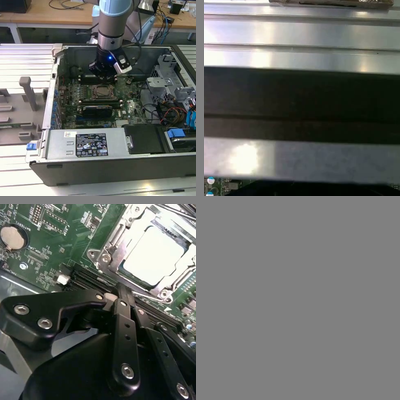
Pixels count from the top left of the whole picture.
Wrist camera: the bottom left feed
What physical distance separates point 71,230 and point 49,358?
4.47 inches

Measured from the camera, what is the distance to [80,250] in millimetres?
153

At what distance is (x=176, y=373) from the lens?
0.231 feet

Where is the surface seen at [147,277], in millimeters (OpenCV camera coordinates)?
(47, -23, 152)

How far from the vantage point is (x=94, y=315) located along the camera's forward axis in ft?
0.353

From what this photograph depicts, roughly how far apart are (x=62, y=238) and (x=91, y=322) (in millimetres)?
86

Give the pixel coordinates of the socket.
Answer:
(154, 255)

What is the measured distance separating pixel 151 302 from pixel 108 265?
0.065 m

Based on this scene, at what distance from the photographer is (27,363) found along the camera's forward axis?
0.065 m

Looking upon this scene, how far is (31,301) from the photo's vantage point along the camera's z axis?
8.1cm

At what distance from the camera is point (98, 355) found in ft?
0.240

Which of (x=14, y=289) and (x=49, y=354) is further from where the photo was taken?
(x=14, y=289)

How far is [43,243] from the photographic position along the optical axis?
6.02 inches

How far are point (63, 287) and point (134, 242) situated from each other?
7.9cm

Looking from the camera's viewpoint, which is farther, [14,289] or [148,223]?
[14,289]

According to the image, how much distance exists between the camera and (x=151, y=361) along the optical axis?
0.263 ft

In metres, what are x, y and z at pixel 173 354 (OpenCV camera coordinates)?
(0.048, 0.033, 0.099)
